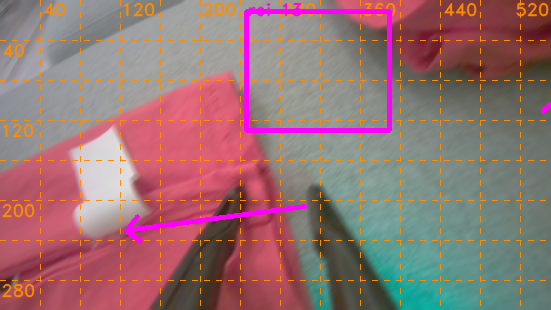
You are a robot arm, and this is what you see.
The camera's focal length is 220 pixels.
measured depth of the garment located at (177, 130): 5 inches
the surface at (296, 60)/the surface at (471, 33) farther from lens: the surface at (296, 60)
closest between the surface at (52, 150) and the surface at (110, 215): the surface at (110, 215)
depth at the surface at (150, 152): 4 inches
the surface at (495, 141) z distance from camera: 4 inches
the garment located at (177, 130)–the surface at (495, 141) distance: 6 inches
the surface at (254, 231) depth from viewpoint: 4 inches
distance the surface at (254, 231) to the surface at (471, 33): 4 inches
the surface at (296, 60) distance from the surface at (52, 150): 6 inches
